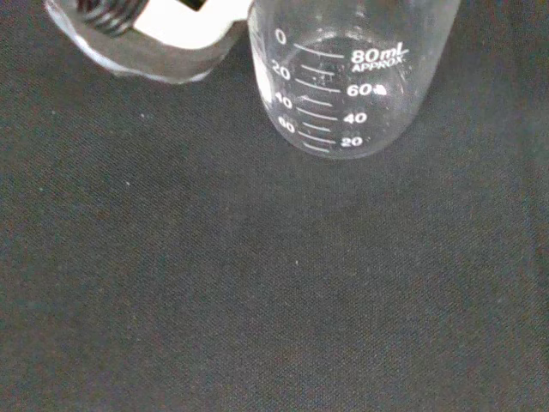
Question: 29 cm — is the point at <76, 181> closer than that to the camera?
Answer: yes

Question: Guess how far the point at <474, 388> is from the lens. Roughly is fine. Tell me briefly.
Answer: The camera is 15 cm from the point at <474, 388>.

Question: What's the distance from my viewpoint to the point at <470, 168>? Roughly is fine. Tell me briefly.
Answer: Its depth is about 17 cm.

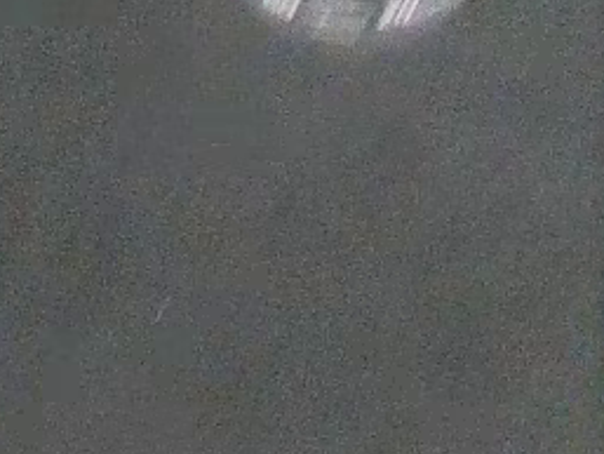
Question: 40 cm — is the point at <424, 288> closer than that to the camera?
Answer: yes

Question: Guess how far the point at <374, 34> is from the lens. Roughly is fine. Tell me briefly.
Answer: The camera is 24 cm from the point at <374, 34>.

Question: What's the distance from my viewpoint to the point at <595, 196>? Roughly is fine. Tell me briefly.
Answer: Its depth is about 23 cm.

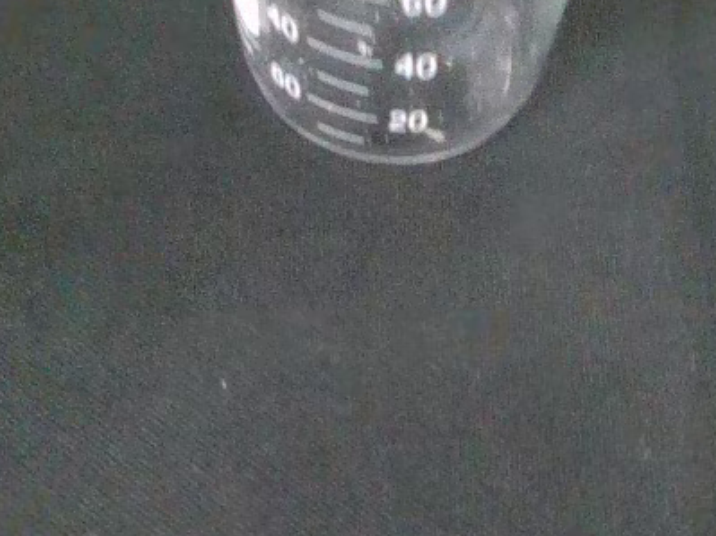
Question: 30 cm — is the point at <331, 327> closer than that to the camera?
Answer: yes

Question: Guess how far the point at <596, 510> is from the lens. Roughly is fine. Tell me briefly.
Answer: The camera is 15 cm from the point at <596, 510>.

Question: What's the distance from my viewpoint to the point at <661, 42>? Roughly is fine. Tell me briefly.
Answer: Its depth is about 19 cm.

